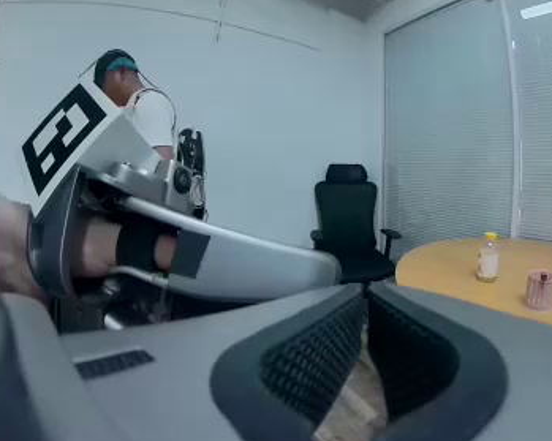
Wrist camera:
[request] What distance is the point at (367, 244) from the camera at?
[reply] ~1.88 m
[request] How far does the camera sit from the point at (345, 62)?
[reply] ~1.77 m
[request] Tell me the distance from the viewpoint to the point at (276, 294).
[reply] ~0.12 m
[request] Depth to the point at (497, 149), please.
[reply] ~0.93 m
